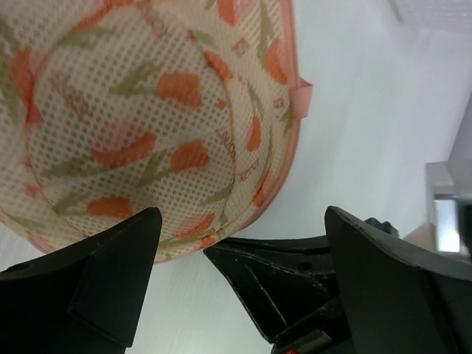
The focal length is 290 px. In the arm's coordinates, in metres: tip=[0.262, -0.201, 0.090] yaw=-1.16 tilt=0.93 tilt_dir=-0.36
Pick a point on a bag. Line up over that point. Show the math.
Bag: pixel (167, 105)
Where the gripper would land: (217, 204)
Offset right in the picture ≈ -0.029 m
Offset up in the picture ≈ 0.055 m
Picture right, in the arm's axes = (cos(yaw), sin(yaw)) = (cos(-1.16), sin(-1.16)) = (0.399, -0.917)
Picture up, in the arm's axes = (-sin(yaw), cos(yaw)) = (0.917, 0.399)
Move = offset right · picture right + offset up · picture up = -0.029 · (0.399, -0.917) + 0.055 · (0.917, 0.399) = (0.039, 0.049) m
New position = tip + move = (0.262, -0.201) + (0.039, 0.049) = (0.301, -0.152) m
Distance to move = √(0.039² + 0.049²) = 0.063 m
Lined up before moving (within 0.02 m)? 0.063 ≥ 0.02, so no
